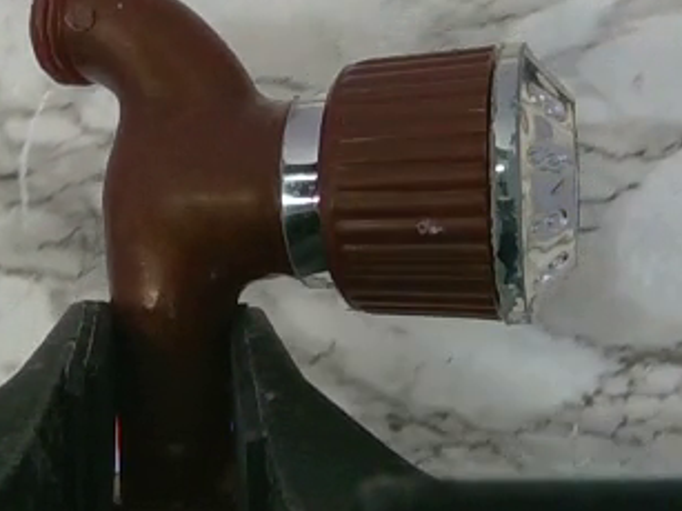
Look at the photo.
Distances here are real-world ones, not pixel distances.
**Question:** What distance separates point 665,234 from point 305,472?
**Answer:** Close to 15.2 cm.

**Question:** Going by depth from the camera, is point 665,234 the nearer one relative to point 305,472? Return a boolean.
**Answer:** False

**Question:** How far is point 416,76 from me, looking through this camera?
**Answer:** It's about 11.9 cm away.

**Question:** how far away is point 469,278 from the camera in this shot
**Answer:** That's 11.3 cm.

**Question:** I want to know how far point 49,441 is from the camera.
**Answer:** Looks like 8.9 cm.

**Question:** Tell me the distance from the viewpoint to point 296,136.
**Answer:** Somewhere near 12.0 cm.

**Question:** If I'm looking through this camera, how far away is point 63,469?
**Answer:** Estimated at 9.4 cm.

